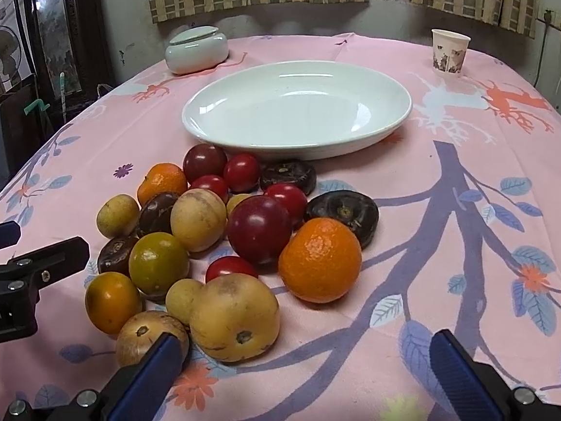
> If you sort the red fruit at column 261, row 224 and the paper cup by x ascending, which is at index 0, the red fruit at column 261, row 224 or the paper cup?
the red fruit
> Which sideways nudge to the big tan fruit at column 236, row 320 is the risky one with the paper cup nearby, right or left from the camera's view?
right
